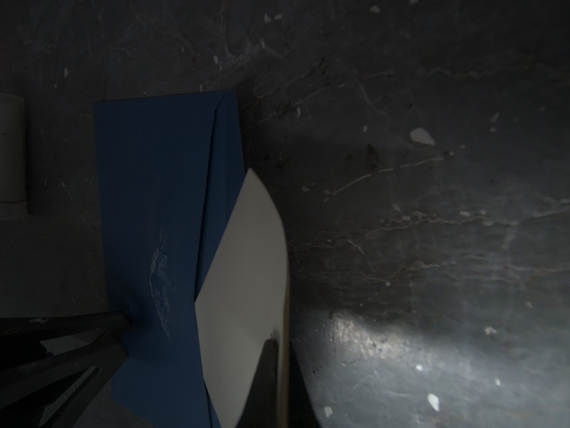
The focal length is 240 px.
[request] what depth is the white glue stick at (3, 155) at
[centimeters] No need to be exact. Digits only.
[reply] 19
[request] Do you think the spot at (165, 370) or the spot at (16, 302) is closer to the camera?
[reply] spot at (165, 370)
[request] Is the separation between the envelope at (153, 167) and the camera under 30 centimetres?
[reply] Yes
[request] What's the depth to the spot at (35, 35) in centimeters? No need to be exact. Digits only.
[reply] 18
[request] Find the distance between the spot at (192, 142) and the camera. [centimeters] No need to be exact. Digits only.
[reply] 13
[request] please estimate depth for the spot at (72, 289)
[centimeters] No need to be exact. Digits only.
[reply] 20
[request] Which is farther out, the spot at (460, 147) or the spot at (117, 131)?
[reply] spot at (117, 131)
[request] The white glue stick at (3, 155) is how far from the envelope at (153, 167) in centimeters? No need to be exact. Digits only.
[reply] 15
